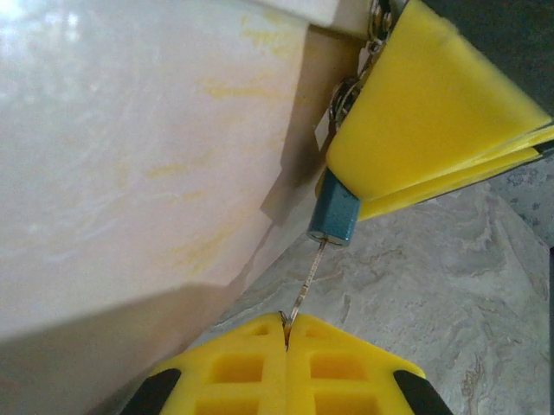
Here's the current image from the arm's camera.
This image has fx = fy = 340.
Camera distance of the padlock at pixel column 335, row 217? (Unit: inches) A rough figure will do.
It's roughly 3 inches from the lens.
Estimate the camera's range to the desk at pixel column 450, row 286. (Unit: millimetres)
That's 328 millimetres.
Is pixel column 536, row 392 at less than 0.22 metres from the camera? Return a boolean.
false
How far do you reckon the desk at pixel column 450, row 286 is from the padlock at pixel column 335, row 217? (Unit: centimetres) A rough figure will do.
30 centimetres or so.
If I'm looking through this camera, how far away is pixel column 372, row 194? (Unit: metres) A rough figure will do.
About 0.08 metres.
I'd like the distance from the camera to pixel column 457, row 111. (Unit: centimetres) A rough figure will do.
Close to 6 centimetres.
